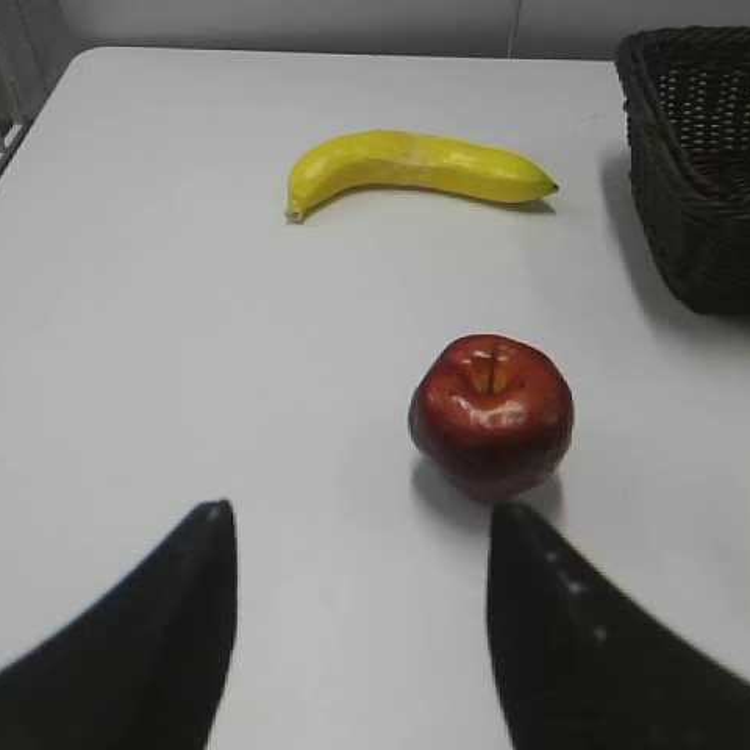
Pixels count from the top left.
Give your best guess for how wide the dark red apple at (491, 411) is. In cm, please. Use a full sentence.
Answer: The breadth of the dark red apple at (491, 411) is about 7.0 cm.
I'm trying to tell which is farther from the camera, the dark red apple at (491, 411) or the banana at (413, 169). Use a full sentence.
Answer: Comparing the dark red apple at (491, 411) with the banana at (413, 169), the object at greater depth is the banana.
